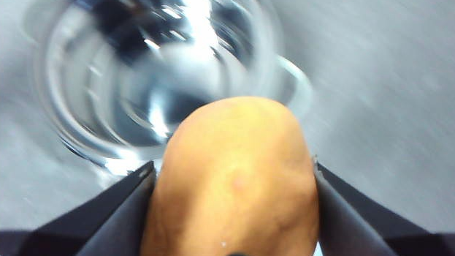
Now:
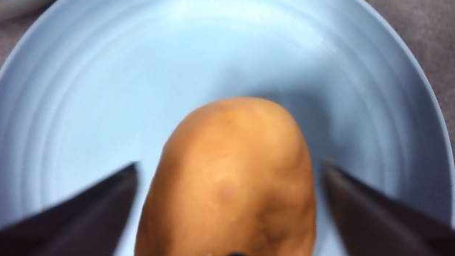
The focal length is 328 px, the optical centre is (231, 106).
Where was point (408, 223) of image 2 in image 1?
on the gripper
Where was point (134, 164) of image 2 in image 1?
on the gripper
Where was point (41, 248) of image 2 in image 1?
on the gripper
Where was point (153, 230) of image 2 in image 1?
on the gripper
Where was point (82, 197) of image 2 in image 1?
on the gripper
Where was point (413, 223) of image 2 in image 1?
on the gripper
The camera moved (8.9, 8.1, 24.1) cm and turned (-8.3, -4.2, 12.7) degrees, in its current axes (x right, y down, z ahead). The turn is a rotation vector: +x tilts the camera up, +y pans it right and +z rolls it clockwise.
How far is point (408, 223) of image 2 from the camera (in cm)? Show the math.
In image 1: it moves with the camera, so can't triangulate
Depth ~ 8.6 cm
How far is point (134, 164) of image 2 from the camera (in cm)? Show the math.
In image 1: it moves with the camera, so can't triangulate
Depth ~ 12.2 cm
